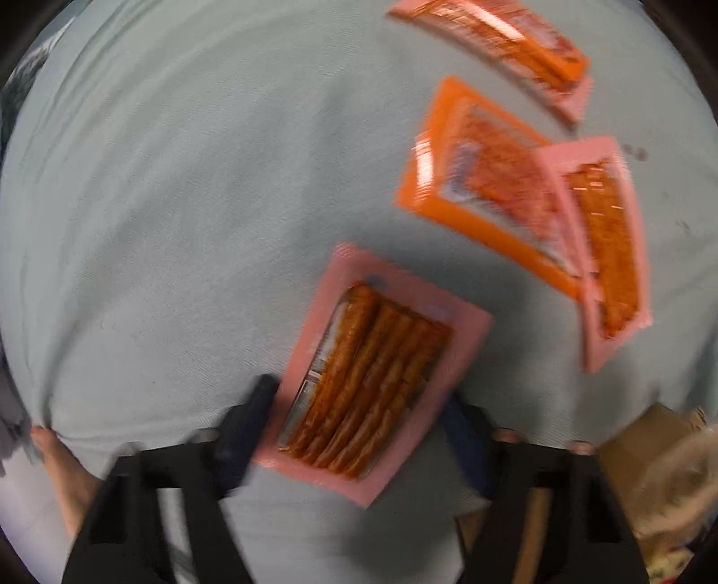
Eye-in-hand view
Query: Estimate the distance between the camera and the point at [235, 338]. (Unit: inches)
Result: 3.9 in.
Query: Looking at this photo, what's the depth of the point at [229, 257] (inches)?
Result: 3.8 in.
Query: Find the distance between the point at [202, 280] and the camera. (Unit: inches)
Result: 3.8 in.
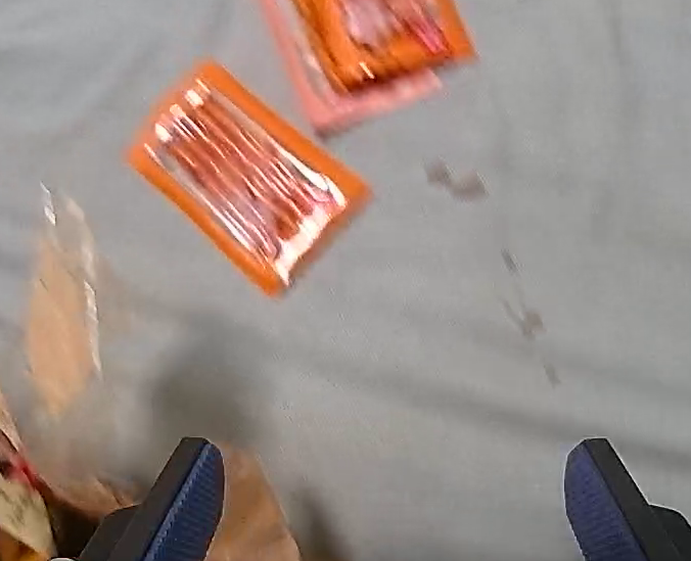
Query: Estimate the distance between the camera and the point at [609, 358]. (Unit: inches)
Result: 8.0 in.
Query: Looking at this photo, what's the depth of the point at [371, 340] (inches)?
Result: 8.7 in.
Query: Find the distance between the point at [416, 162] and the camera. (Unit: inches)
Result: 9.2 in.
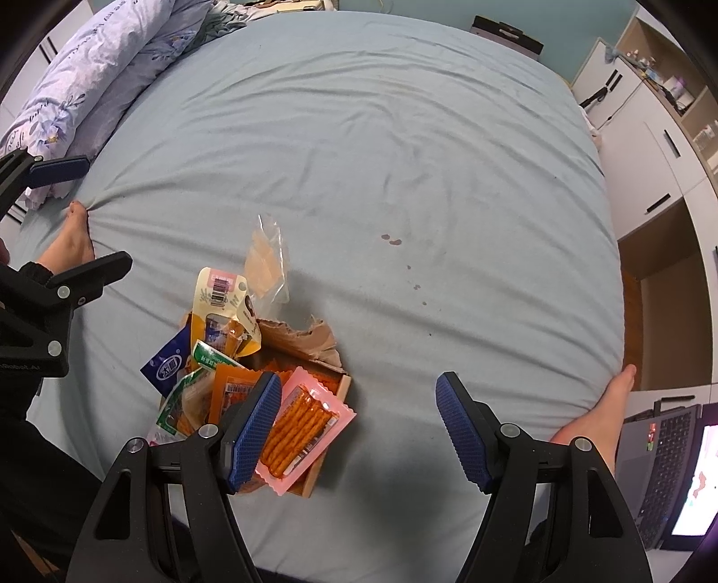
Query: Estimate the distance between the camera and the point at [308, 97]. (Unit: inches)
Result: 10.4 in.
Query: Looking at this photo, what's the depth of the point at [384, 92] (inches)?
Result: 10.5 in.
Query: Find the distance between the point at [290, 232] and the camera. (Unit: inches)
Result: 8.7 in.
